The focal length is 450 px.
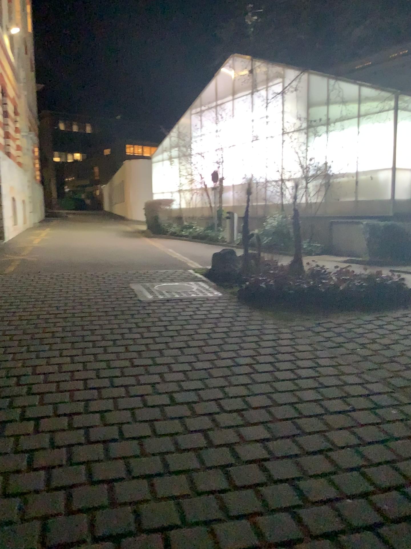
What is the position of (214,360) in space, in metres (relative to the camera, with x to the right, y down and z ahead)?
(0.08, 0.81, 4.01)

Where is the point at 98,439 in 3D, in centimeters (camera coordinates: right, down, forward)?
(-62, 100, 264)

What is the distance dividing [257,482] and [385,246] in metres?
3.16

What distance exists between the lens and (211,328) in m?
4.97

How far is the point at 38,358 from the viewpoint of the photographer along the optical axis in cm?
396

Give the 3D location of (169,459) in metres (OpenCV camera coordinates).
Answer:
(-0.19, 1.04, 2.47)

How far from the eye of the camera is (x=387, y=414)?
3.02 metres

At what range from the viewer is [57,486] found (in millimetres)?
2211

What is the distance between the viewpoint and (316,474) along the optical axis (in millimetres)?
2365

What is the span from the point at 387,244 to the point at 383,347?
1.07 metres

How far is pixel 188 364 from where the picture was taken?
389 centimetres

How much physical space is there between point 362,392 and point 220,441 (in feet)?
4.16

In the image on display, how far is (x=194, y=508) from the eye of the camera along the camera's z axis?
2.08 meters

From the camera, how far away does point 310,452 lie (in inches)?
101

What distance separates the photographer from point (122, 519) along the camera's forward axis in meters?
2.00

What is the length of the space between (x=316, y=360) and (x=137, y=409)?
1752 millimetres

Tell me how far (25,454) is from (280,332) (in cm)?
299
